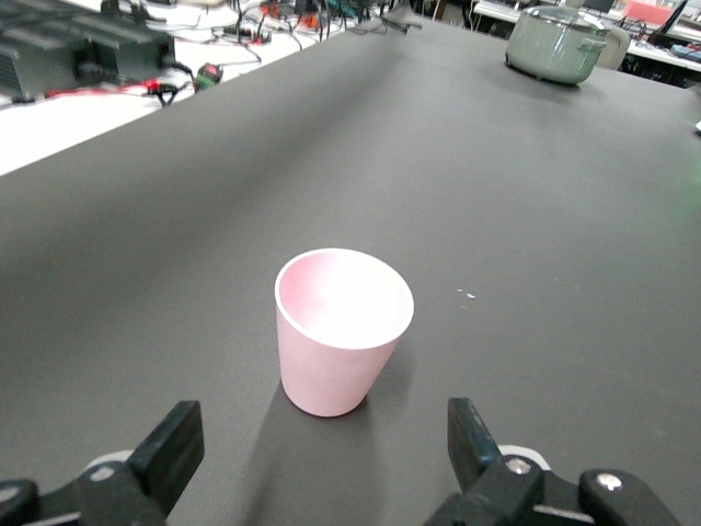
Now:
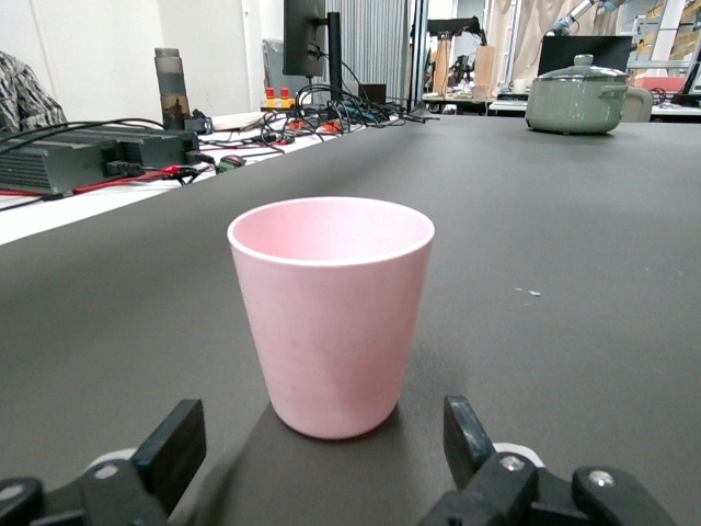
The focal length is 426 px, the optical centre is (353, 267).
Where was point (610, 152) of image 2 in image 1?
[571, 118]
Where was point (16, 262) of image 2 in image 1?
[25, 206]
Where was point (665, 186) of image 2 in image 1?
[601, 176]
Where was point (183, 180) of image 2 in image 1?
[163, 98]
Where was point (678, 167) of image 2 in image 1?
[619, 150]
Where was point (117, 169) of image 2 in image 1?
[91, 75]
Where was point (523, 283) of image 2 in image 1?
[464, 283]
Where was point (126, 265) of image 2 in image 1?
[134, 224]
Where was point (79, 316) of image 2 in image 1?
[110, 284]
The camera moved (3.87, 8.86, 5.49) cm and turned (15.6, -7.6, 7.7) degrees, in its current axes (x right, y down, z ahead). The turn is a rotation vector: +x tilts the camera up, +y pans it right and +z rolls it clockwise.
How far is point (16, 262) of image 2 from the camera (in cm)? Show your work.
Match in image 1: (25, 206)
Lens distortion: small
Corrected for the turn = (25, 206) rotated by (-15.6, 7.6, -7.7) degrees = (107, 361)
Shift in y = 361 − 262 = 99 px
Pixels from centre = 361 − 267 = 94 px
Depth = (focal length × move down − pixels from centre × move ahead) / shift = (426 × 8.86 − 94 × 5.49) / 99 = (3774.36 − 516.06) / 99 = 3258.3 / 99 = 32.9 cm
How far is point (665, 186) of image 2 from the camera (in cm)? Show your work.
Match in image 1: (601, 176)
Lens distortion: small
Corrected for the turn = (601, 176) rotated by (-15.6, 7.6, -7.7) degrees = (666, 252)
Shift in y = 252 − 186 = 66 px
Pixels from centre = 252 − 267 = -15 px
Depth = (focal length × move down − pixels from centre × move ahead) / shift = (426 × 8.86 − (-15) × 5.49) / 66 = (3774.36 − (-82.35)) / 66 = 3856.71 / 66 = 58.4 cm
